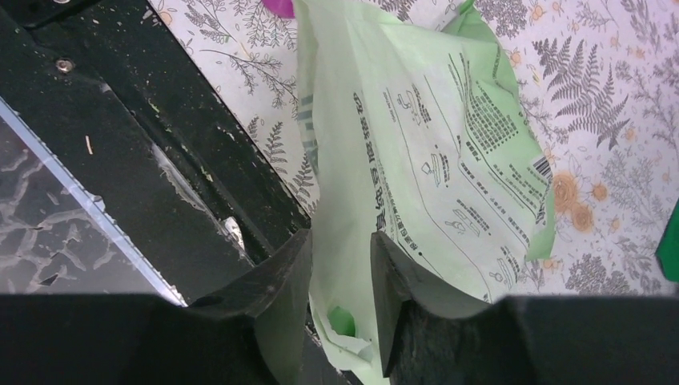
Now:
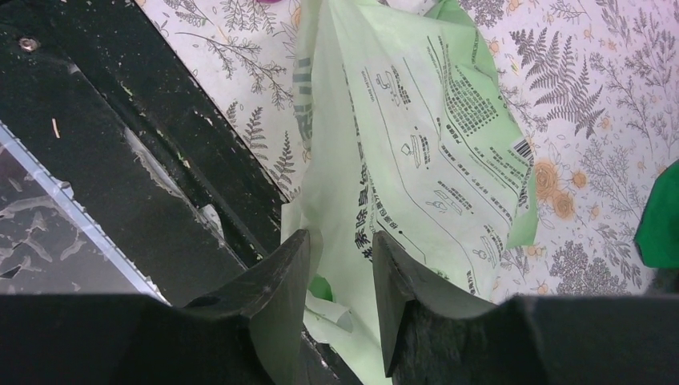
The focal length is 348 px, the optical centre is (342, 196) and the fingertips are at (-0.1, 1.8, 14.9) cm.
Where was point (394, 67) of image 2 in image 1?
[415, 86]
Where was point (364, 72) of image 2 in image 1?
[386, 93]
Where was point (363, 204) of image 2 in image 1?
[382, 228]
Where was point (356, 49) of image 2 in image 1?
[377, 69]
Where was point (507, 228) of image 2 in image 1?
[523, 250]
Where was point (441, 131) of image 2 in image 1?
[461, 149]
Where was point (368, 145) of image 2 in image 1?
[389, 165]
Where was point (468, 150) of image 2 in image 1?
[487, 167]
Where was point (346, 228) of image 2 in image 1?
[365, 253]
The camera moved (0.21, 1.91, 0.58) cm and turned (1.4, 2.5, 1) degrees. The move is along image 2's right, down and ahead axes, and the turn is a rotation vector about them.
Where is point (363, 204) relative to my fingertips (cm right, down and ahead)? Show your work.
Match in image 1: (382, 228)
Lens distortion: small
Corrected for the turn = (382, 228) rotated by (-1.4, -2.5, -1) degrees = (367, 236)
Shift in y = 236 - 204 = 32 px
Pixels from centre = 236 - 196 = 40 px
Depth = (focal length * move down - pixels from centre * move ahead) / shift = (348 * 1.91 - 40 * 0.58) / 32 = (664.68 - 23.2) / 32 = 641.48 / 32 = 20.0 cm
Right of the camera = (x - centre x) * depth / focal length = (363 - 342) * 20.0 / 348 = 1.2 cm
Down from the camera = (y - centre y) * depth / focal length = (204 - 196) * 20.0 / 348 = 0.5 cm
From the fingertips = (right, down, depth) - fingertips = (1.2, 0.5, 20.0) - (-0.1, 1.8, 14.9) = (1.3, -1.3, 5.1) cm
Would the fingertips close on that exact spot? no
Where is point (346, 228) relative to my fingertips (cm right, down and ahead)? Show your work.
Match in image 1: (365, 253)
Lens distortion: small
Corrected for the turn = (365, 253) rotated by (-1.4, -2.5, -1) degrees = (351, 261)
Shift in y = 261 - 228 = 33 px
Pixels from centre = 261 - 196 = 65 px
Depth = (focal length * move down - pixels from centre * move ahead) / shift = (348 * 1.91 - 65 * 0.58) / 33 = (664.68 - 37.7) / 33 = 626.98 / 33 = 19.0 cm
Right of the camera = (x - centre x) * depth / focal length = (346 - 342) * 19.0 / 348 = 0.2 cm
Down from the camera = (y - centre y) * depth / focal length = (228 - 196) * 19.0 / 348 = 1.7 cm
From the fingertips = (right, down, depth) - fingertips = (0.2, 1.7, 19.0) - (-0.1, 1.8, 14.9) = (0.3, -0.1, 4.1) cm
Would the fingertips close on that exact spot? no
